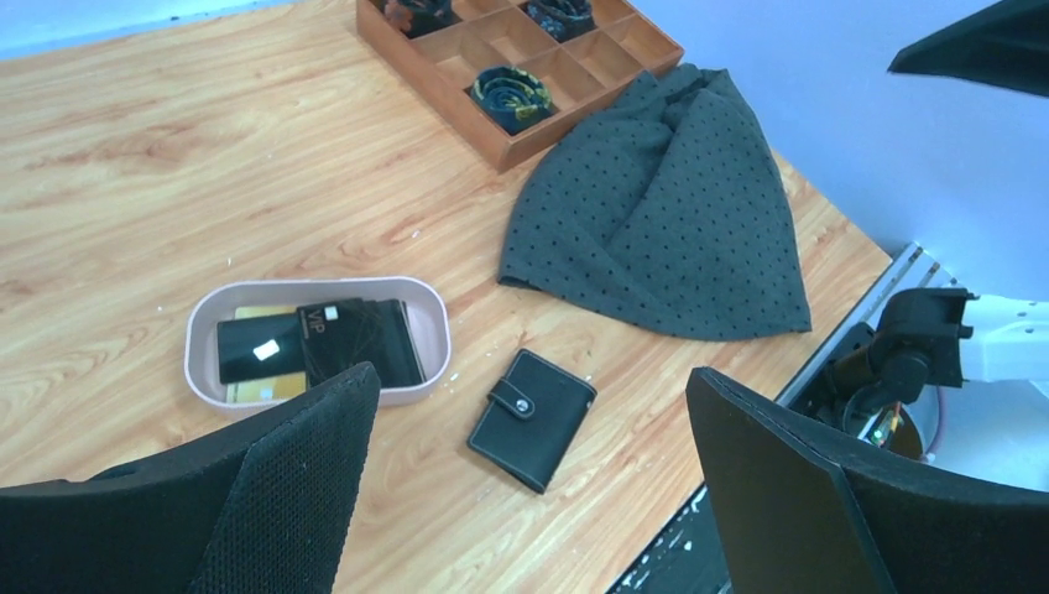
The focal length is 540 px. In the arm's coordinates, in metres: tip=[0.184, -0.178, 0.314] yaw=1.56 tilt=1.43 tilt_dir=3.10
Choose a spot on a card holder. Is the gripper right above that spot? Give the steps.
Card holder: at (541, 399)
Going straight down, the gripper lands at: (429, 530)
Error right in the image ≈ 0.080 m
Error up in the image ≈ 0.107 m
Image right, in the arm's axes = (cos(yaw), sin(yaw)) = (cos(1.56), sin(1.56)) = (0.011, 1.000)
Image up, in the arm's axes = (-sin(yaw), cos(yaw)) = (-1.000, 0.011)
Move = error right × image right + error up × image up = 0.080 × (0.011, 1.000) + 0.107 × (-1.000, 0.011) = (-0.106, 0.081) m
New position = tip + move = (0.184, -0.178) + (-0.106, 0.081) = (0.078, -0.097) m
Distance to move = √((-0.106)² + 0.081²) = 0.133 m
Lined up (within 0.02 m)? 0.133 ≥ 0.02, so no
